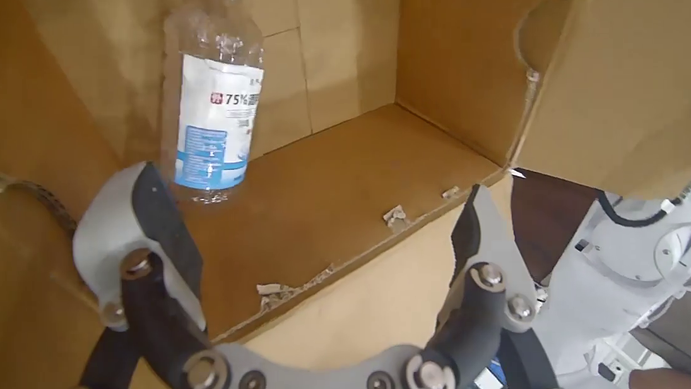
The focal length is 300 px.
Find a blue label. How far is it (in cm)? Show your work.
Location: (202, 168)
Edge pixels: (177, 154), (246, 165)
Size in pixels = √((246 - 177)² + (165 - 154)²) = 70 px
True size ≈ 4.9 cm
Depth = focal length · true size / size in pixels = 300 · 4.9 / 70 = 21.0 cm
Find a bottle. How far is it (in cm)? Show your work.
Location: (213, 43)
Edge pixels: (163, 72), (262, 75)
Size in pixels = √((262 - 163)² + (75 - 72)²) = 99 px
True size ≈ 6.5 cm
Depth = focal length · true size / size in pixels = 300 · 6.5 / 99 = 19.7 cm
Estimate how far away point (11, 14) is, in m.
0.146
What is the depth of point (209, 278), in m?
0.211
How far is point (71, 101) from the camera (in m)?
0.186
